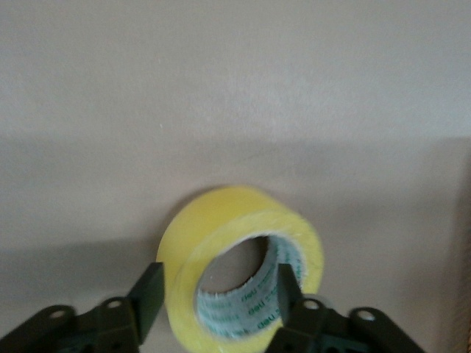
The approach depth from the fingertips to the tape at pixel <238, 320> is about 4.6 centimetres.
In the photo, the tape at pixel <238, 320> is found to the right of the gripper.
